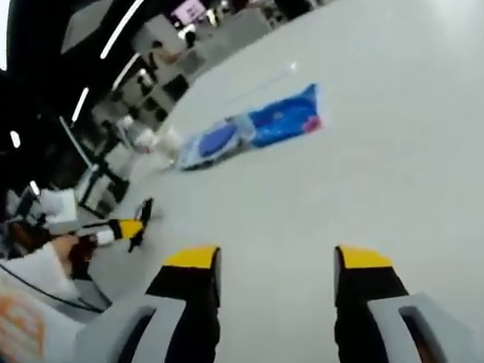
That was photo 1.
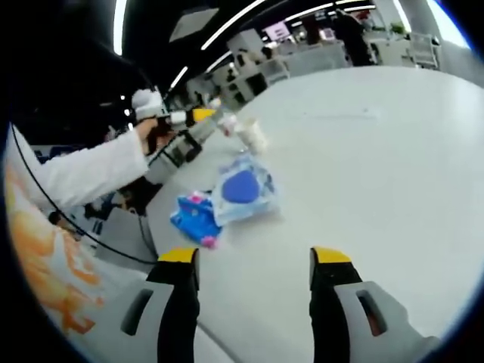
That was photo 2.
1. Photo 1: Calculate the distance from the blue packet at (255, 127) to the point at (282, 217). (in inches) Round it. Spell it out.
seven inches
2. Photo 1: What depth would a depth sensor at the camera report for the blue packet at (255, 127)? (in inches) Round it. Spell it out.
fifteen inches
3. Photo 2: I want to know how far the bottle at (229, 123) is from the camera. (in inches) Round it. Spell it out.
seventeen inches
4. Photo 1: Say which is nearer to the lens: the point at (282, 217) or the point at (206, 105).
the point at (282, 217)
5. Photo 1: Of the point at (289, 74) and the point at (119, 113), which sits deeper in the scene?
the point at (119, 113)
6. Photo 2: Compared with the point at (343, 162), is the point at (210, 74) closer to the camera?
no
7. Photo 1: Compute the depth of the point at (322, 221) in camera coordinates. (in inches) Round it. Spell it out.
eight inches
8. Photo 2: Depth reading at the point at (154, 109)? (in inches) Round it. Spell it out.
eleven inches
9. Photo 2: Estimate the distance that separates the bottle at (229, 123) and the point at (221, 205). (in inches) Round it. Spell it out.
nine inches
